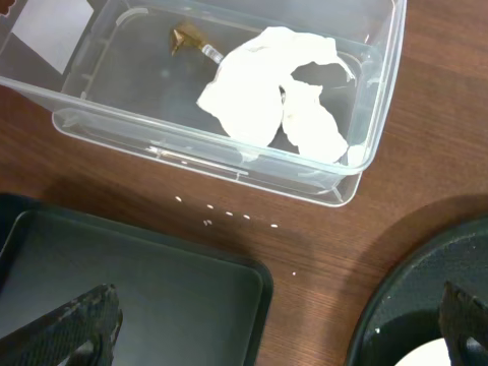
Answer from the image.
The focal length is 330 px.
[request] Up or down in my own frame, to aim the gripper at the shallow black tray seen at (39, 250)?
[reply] down
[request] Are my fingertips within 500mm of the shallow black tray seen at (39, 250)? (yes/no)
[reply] yes
